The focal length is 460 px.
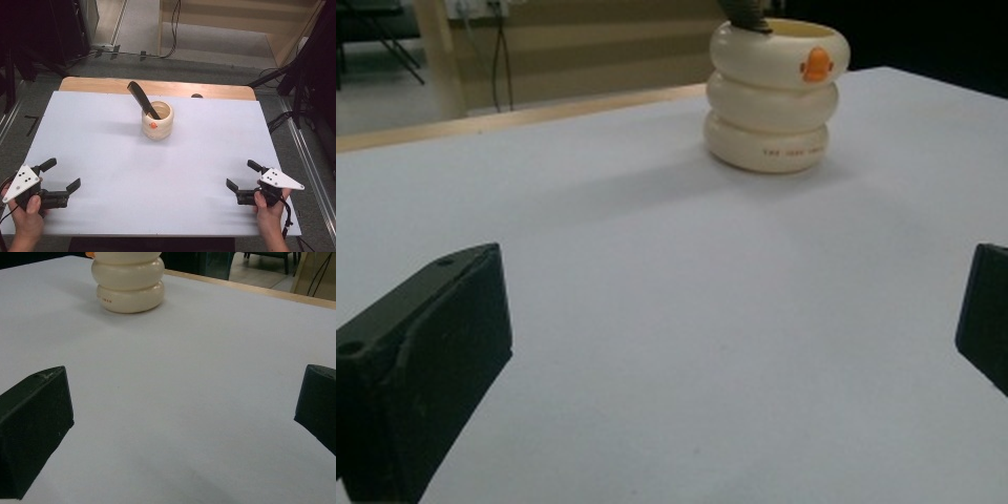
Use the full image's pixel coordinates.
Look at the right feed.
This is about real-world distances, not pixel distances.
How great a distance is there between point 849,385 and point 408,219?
0.275 m

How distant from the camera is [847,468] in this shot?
0.542 ft

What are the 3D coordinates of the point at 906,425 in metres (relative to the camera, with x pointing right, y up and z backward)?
(0.095, -0.070, -0.181)

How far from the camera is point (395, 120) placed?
2.332 meters

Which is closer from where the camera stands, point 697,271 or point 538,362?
point 538,362

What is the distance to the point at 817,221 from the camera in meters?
0.308

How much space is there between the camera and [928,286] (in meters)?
0.254

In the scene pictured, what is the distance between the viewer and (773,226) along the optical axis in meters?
0.302

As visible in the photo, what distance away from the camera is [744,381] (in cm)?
19.7

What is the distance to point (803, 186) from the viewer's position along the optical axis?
350mm

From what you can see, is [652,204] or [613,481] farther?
[652,204]

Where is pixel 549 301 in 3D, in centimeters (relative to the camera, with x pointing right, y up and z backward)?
(-6.3, -2.5, -23.5)

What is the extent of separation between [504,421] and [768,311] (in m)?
0.131

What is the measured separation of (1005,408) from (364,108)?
9.883ft

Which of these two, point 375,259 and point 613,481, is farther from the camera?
point 375,259

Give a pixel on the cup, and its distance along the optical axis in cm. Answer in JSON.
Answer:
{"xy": [779, 95], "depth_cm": 32.1}

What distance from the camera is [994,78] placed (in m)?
1.129

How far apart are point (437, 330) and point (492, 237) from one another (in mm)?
223
